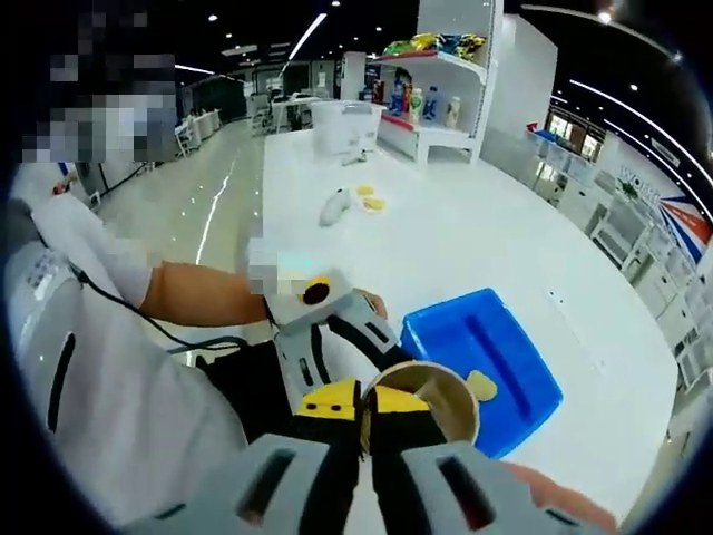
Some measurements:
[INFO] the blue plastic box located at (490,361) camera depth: 328 mm
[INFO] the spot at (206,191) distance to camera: 2540 mm
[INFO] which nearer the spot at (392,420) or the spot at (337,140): the spot at (392,420)
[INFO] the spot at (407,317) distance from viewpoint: 304 mm
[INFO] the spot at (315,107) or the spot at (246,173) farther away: the spot at (246,173)
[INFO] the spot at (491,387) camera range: 283 mm
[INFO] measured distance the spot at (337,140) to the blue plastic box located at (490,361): 982 mm
